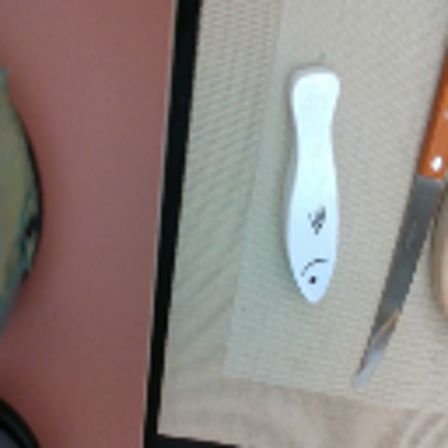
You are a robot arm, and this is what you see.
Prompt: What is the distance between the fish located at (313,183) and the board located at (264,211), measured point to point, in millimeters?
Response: About 35 millimeters

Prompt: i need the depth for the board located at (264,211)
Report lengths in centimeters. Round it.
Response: About 28 centimeters

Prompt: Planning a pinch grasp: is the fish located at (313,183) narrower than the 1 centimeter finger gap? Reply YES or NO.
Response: NO

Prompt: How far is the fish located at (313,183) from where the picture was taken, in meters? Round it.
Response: About 0.26 meters

